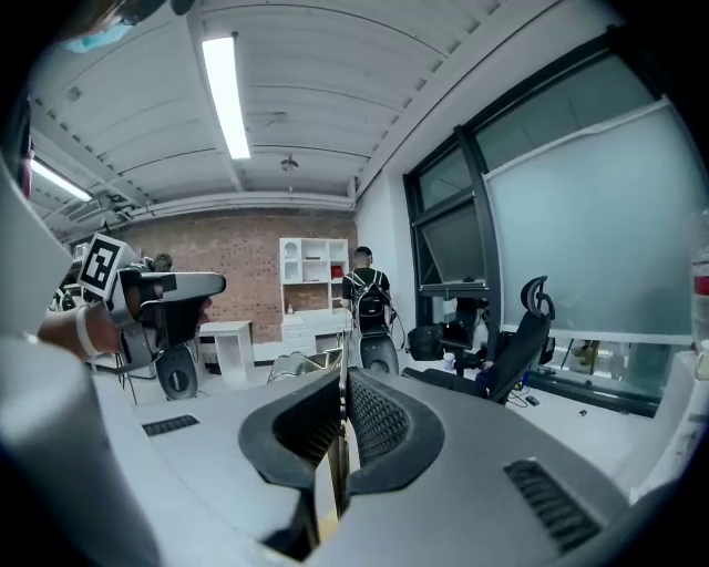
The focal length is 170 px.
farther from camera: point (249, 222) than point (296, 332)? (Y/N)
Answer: Y
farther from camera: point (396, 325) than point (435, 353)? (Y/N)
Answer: Y
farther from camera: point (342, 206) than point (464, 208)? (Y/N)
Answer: Y
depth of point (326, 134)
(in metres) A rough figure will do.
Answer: 1.5 m
